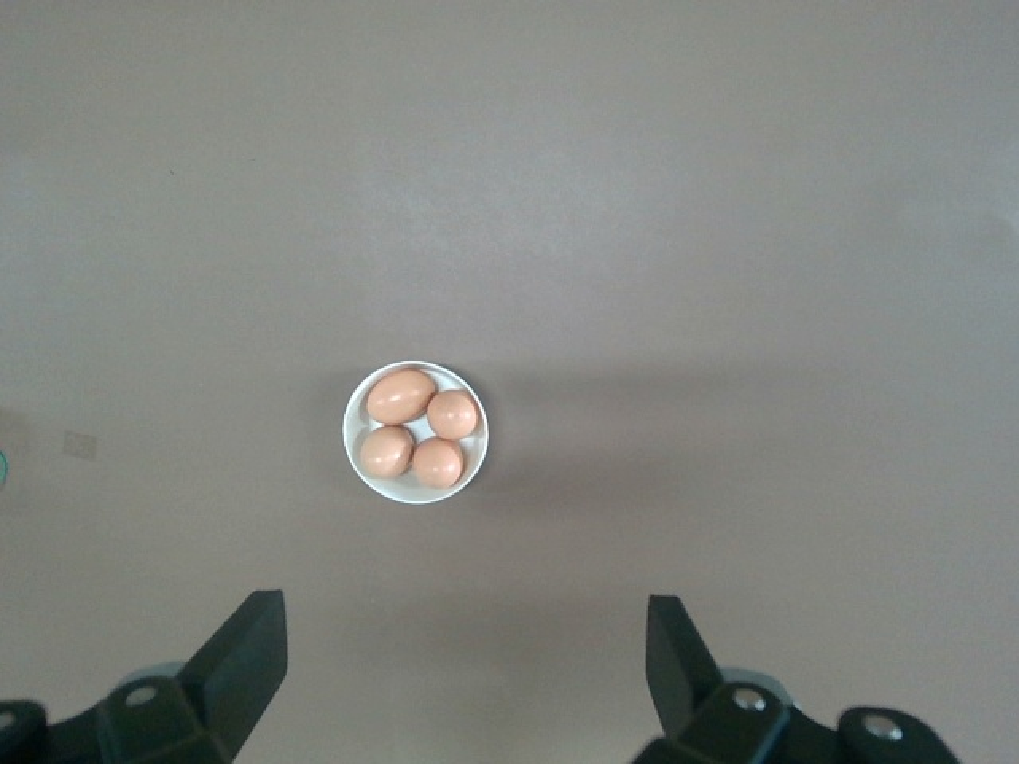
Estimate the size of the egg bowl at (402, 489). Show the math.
True size ≈ 12.2 cm
Edge pixels: (343, 432), (488, 432)
Size in pixels = 488 - 343 = 145 px
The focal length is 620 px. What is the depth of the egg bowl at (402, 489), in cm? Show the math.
Depth = focal length * true size / size in pixels = 620 * 12.2 / 145 = 52.2 cm
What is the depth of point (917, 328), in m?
0.526
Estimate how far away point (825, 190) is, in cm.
51.2
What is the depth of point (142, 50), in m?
0.512
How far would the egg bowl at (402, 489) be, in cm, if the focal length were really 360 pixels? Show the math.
Depth = focal length * true size / size in pixels = 360 * 12.2 / 145 = 30.3 cm
